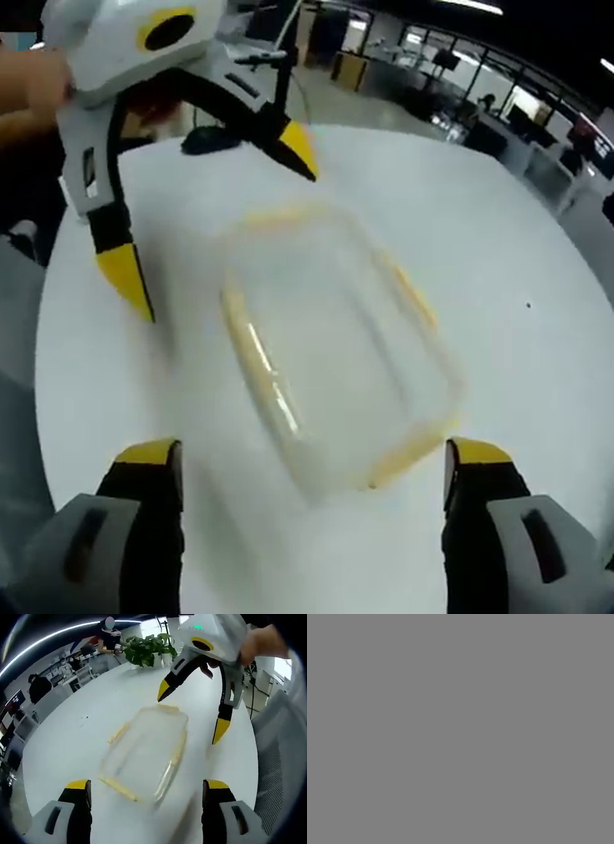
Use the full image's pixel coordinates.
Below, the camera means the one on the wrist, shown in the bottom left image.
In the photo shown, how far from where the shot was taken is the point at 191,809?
0.438ft

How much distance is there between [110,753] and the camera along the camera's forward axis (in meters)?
0.241

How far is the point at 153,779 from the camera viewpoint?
186mm

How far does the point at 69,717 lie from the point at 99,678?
0.606 metres

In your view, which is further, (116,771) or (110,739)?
(110,739)

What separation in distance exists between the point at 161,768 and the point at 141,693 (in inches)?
13.01

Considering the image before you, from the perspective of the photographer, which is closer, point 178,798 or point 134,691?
point 178,798

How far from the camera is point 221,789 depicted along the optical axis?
7.2 cm

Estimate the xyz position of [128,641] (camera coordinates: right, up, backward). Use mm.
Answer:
(-164, 590, -519)

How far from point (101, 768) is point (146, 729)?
0.494ft

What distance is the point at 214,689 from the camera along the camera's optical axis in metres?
0.397

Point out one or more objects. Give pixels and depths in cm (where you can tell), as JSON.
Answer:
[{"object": "potted plant", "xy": [146, 647], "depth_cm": 52.4}, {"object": "white table", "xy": [63, 745], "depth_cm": 28.8}, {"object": "grey mesh chair", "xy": [282, 760]}, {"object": "clear plastic food container", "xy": [144, 750]}]

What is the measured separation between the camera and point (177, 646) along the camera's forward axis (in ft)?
11.398

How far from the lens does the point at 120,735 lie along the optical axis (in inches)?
10.94

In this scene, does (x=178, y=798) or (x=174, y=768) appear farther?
(x=174, y=768)

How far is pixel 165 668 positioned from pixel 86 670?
99.38 inches

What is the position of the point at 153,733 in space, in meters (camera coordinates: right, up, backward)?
(0.001, -0.011, -0.266)

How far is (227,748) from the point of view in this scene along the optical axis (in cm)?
20.1
